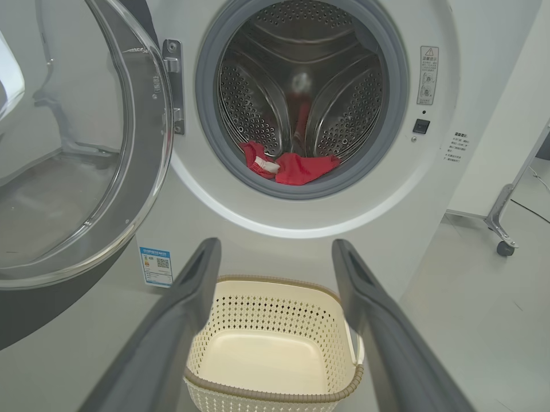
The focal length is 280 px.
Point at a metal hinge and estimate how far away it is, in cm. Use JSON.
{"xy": [173, 46], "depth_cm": 41.3}
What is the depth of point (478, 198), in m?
1.123
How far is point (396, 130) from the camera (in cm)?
44.9
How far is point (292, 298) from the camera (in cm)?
57.1
